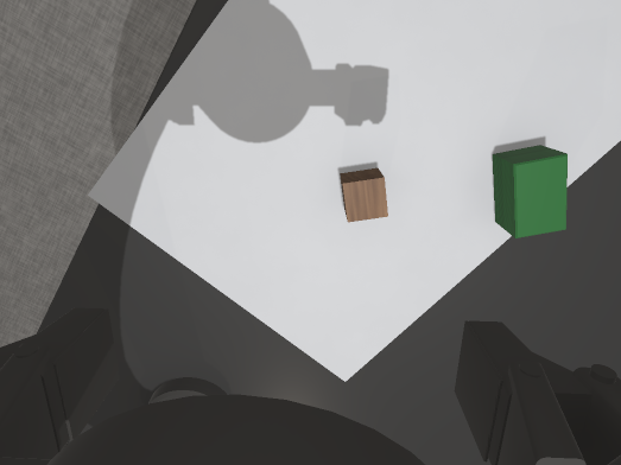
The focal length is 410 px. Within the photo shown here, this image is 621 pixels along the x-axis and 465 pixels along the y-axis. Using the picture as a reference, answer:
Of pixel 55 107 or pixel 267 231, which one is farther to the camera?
pixel 55 107

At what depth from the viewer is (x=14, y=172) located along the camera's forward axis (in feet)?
3.697

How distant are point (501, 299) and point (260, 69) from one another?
0.298 m

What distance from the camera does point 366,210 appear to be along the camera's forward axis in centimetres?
31.8

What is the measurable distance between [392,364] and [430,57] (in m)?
0.287

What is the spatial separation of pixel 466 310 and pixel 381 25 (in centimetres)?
26.3

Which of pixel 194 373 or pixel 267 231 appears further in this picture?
pixel 194 373

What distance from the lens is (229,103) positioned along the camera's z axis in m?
0.319

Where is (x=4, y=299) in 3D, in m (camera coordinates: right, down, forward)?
(-0.957, 0.209, 1.279)

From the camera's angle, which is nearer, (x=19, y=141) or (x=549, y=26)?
(x=549, y=26)

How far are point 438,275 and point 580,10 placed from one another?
233 mm

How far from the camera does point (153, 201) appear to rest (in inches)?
13.73

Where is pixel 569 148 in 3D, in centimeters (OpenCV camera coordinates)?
(21.2, -6.9, 33.3)

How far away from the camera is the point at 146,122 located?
324mm

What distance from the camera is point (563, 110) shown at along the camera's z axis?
321 mm

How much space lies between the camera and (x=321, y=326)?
39.7 cm

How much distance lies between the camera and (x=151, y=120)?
0.323m
